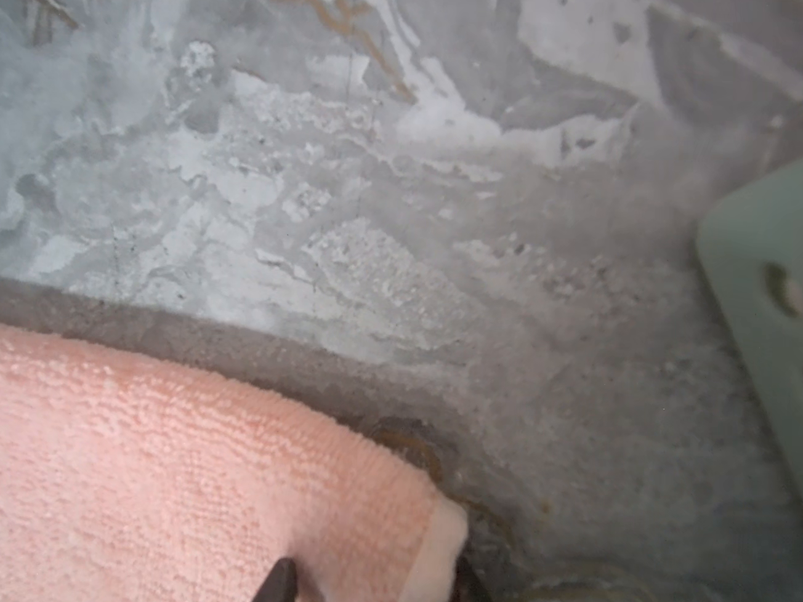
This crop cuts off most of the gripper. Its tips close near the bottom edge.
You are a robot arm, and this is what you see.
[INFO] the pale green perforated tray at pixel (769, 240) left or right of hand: right
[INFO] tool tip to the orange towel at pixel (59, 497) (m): 0.085
